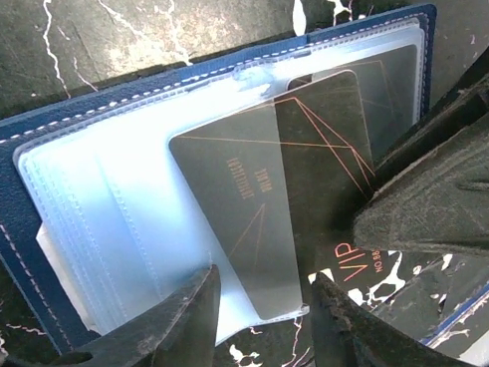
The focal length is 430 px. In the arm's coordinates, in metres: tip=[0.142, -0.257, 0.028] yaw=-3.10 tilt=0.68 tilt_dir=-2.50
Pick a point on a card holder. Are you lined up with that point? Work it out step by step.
Card holder: at (94, 184)
Spot straight below the gripper: (259, 273)
Error right in the image ≈ -0.046 m
Error up in the image ≈ 0.043 m
Image right, in the arm's axes = (cos(yaw), sin(yaw)) = (cos(-3.10), sin(-3.10)) = (-0.999, -0.042)
Image up, in the arm's axes = (-sin(yaw), cos(yaw)) = (0.042, -0.999)
Move = error right × image right + error up × image up = -0.046 × (-0.999, -0.042) + 0.043 × (0.042, -0.999) = (0.048, -0.041) m
New position = tip + move = (0.142, -0.257) + (0.048, -0.041) = (0.190, -0.298) m
Distance to move = √(0.048² + (-0.041)²) = 0.063 m
Lined up (within 0.02 m)? 0.063 ≥ 0.02, so no
